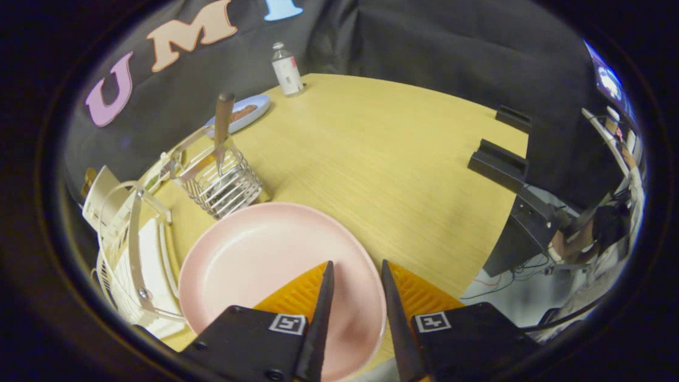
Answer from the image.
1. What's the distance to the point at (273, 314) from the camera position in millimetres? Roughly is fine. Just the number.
69
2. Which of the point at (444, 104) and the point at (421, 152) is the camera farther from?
point at (444, 104)
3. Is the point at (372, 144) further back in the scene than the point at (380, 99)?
nope
